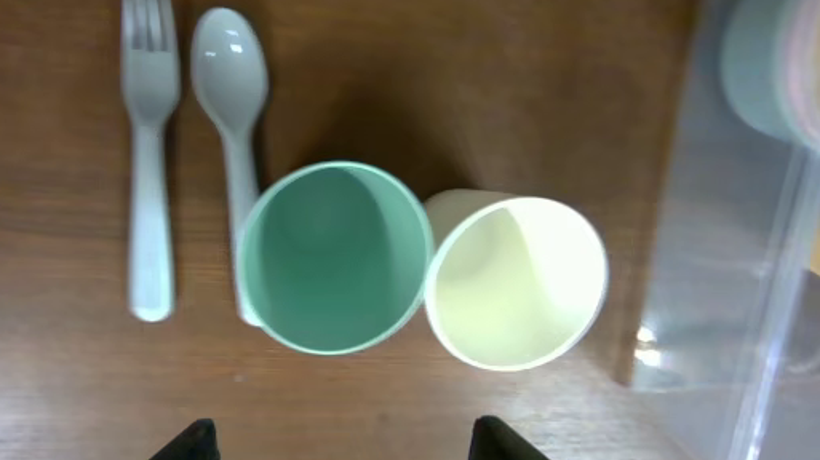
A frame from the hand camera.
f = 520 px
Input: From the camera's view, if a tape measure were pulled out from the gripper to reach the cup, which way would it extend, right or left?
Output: Right
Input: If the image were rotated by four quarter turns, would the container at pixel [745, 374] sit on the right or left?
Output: Right
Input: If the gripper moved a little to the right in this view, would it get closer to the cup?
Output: Yes
